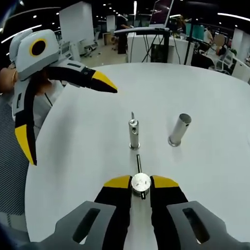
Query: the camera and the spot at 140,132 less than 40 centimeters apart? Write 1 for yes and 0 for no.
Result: 1
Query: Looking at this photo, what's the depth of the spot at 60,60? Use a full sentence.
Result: Along the camera's viewing axis, the spot at 60,60 is 14.3 centimeters out.
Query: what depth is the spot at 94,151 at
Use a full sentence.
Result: The distance between the lens and the spot at 94,151 is 19.1 centimeters.
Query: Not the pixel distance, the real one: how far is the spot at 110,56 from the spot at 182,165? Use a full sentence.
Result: The spot at 110,56 and the spot at 182,165 sit about 351.3 centimeters from each other.
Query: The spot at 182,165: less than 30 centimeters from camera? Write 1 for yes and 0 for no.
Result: 1
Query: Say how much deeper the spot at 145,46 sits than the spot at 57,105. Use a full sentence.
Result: The spot at 145,46 is more remote from the camera than the spot at 57,105 by 112.0 centimeters.
